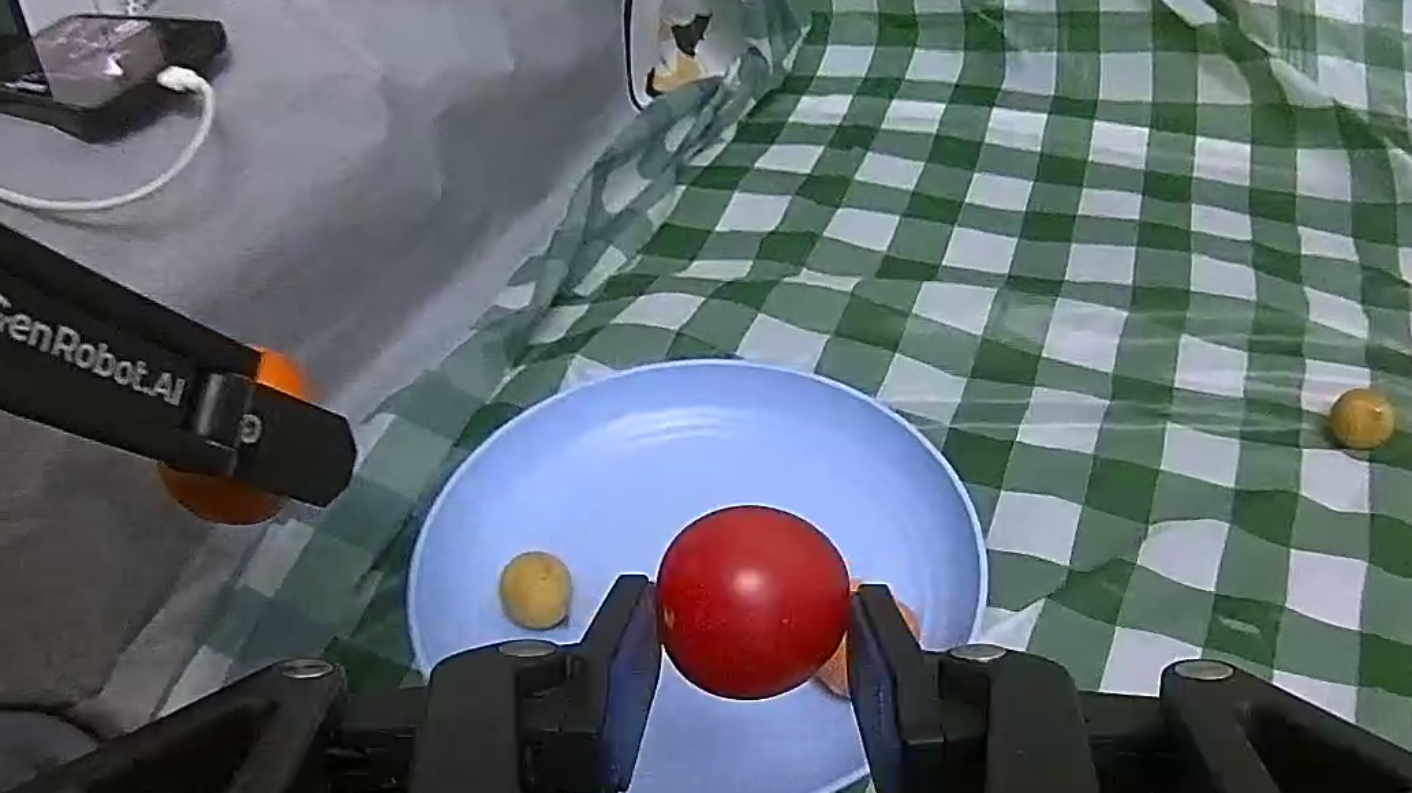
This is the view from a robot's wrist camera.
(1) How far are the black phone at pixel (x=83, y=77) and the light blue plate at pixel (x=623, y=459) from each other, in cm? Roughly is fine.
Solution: 28 cm.
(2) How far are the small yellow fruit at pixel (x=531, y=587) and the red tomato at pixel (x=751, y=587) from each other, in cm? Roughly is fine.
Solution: 23 cm.
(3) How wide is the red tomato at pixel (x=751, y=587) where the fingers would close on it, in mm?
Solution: 25 mm.
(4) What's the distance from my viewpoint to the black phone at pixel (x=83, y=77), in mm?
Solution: 349 mm.
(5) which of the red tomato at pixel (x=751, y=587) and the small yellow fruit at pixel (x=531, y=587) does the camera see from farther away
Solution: The small yellow fruit.
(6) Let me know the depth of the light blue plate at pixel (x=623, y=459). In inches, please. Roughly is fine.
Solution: 16 in.
